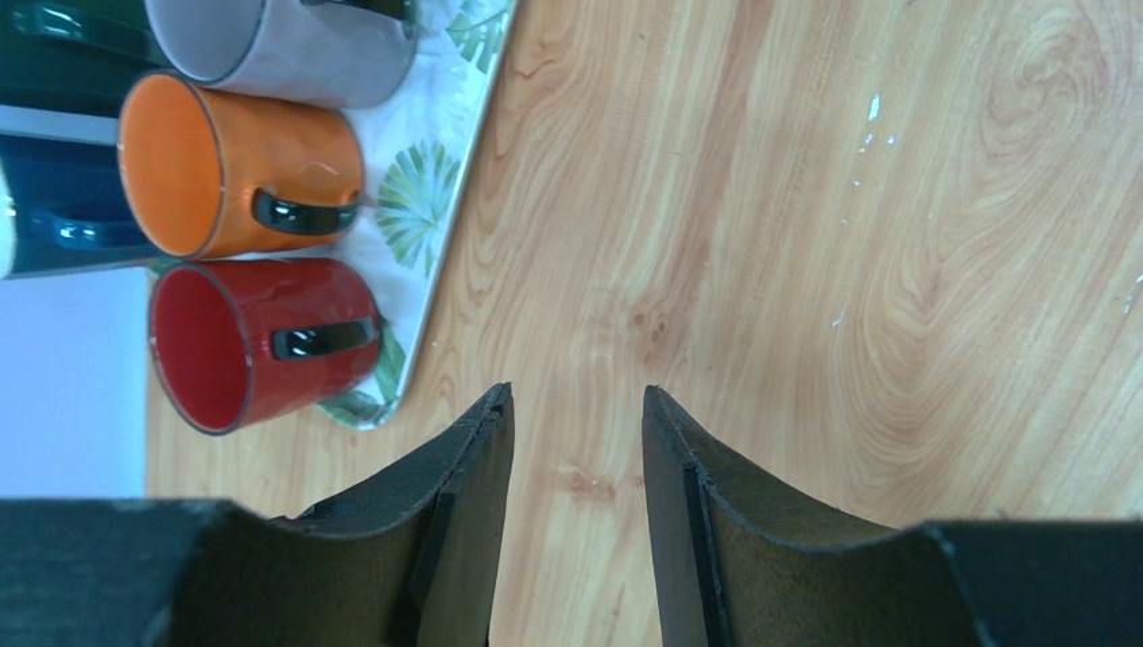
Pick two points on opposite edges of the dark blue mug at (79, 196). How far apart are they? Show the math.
Physical size ≈ 7.2 cm
Edges: (79, 143), (79, 268)
Apparent size = 268 − 143 = 125 px
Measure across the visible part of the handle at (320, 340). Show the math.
Physical size ≈ 5.1 cm
Edges: (271, 348), (378, 332)
Apparent size = √((378 − 271)² + (348 − 332)²) = 108 px
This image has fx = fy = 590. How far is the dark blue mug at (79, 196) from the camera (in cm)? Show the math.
Distance from the camera = focal length × physical size / apparent size = 590 × 7.2 / 125 = 34.0 cm
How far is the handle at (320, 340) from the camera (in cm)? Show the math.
Distance from the camera = focal length × physical size / apparent size = 590 × 5.1 / 108 = 27.9 cm
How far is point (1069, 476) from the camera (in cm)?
20.0
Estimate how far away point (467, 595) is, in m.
0.086
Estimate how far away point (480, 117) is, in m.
0.284
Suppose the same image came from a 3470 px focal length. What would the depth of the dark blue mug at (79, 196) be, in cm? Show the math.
Distance from the camera = focal length × physical size / apparent size = 3470 × 7.2 / 125 = 199.9 cm
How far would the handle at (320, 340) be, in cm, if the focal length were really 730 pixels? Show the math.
Distance from the camera = focal length × physical size / apparent size = 730 × 5.1 / 108 = 34.5 cm
